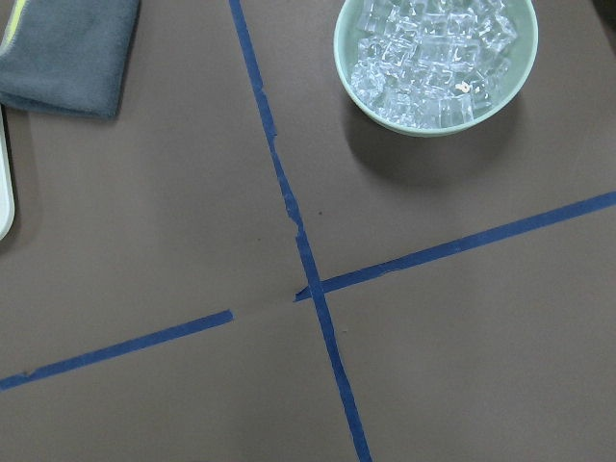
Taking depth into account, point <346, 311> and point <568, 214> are 7.1 in apart.
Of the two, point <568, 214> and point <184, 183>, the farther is point <184, 183>.
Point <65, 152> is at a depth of 15.9 in.
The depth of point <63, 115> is 16.1 in.
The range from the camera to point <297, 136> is 14.6 in.
